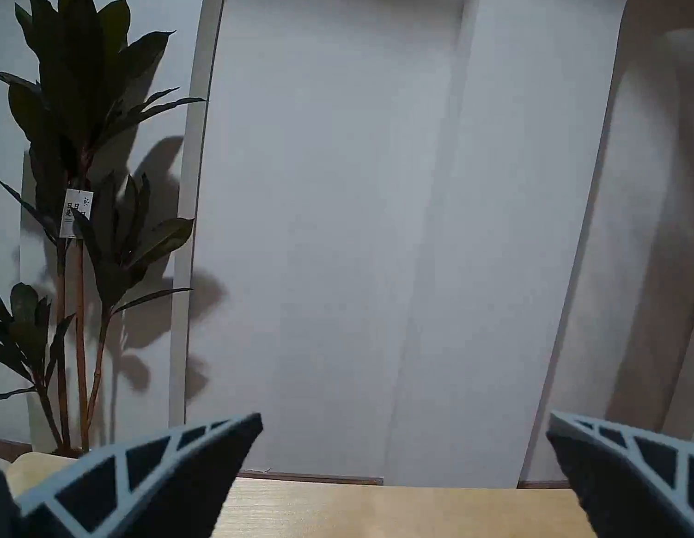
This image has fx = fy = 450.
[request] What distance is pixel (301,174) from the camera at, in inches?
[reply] Looks like 61.6 in.
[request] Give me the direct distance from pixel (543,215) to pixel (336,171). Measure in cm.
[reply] Roughly 72.5 cm in a straight line.
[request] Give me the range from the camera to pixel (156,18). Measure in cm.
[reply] Roughly 127.5 cm.
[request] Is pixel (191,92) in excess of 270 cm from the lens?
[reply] No.
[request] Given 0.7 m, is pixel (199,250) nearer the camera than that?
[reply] No.
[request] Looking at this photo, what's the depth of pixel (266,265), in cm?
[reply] Around 161.7 cm.
